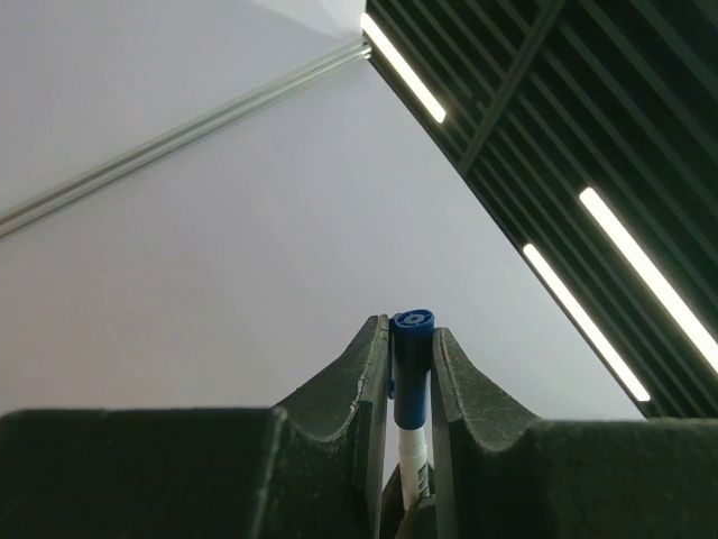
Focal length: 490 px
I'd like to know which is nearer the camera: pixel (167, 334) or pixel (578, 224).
pixel (167, 334)
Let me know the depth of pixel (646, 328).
roughly 248.4 centimeters
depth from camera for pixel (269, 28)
roughly 86.4 centimeters
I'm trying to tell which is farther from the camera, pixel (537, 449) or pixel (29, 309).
pixel (29, 309)
